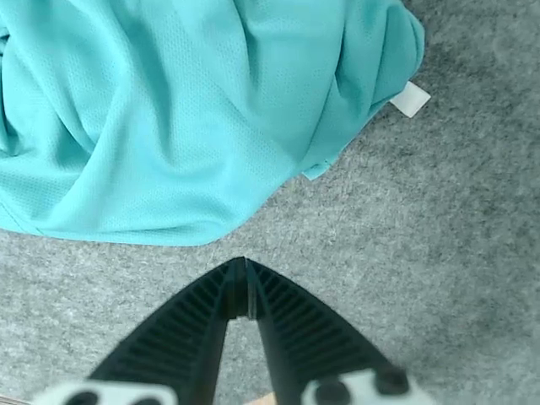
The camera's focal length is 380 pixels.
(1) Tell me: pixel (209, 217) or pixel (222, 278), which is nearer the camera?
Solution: pixel (222, 278)
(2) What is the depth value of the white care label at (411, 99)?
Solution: 168 millimeters
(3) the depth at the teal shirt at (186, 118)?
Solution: 163 millimeters
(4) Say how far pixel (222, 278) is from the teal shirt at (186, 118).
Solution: 77 millimeters
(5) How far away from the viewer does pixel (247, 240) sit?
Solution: 208 millimeters
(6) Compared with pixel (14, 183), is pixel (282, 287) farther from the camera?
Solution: no
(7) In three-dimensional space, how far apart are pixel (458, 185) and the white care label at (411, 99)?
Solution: 60 millimeters
